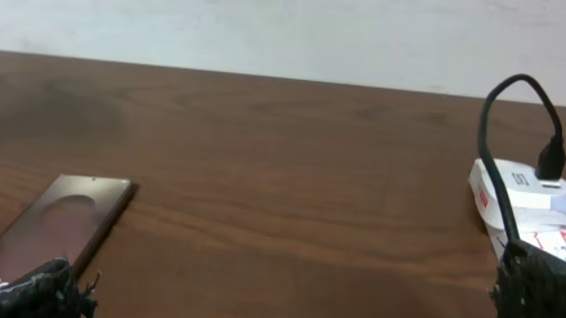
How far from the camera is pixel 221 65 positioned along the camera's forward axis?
0.614 metres

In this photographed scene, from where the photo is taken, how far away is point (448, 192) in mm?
389

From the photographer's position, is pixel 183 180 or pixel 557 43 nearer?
pixel 183 180

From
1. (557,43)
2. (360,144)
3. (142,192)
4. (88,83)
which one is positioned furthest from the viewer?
(88,83)

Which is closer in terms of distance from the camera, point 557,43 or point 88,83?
point 557,43

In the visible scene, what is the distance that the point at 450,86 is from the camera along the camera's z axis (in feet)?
1.885

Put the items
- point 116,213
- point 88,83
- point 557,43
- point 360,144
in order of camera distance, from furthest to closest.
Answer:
point 88,83 > point 557,43 > point 360,144 > point 116,213

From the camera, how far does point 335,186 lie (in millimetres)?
394

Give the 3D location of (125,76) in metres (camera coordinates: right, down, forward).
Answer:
(-0.230, -0.120, 0.599)

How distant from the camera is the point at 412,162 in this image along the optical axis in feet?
1.408

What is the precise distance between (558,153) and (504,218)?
0.206 ft

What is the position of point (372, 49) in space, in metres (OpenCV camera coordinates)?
(0.122, -0.149, 0.563)

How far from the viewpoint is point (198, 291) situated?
0.958 feet

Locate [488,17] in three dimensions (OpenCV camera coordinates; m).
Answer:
(0.258, -0.178, 0.517)

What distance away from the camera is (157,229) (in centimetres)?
34.1

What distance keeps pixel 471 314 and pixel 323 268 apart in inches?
4.01

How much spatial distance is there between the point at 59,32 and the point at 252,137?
39.6cm

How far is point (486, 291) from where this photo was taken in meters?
0.298

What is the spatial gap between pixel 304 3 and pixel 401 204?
0.310 m

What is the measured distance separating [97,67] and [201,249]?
16.79 inches

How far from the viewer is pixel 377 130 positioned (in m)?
0.482

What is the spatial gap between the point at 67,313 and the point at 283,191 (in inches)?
11.85

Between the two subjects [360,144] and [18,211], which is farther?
[360,144]
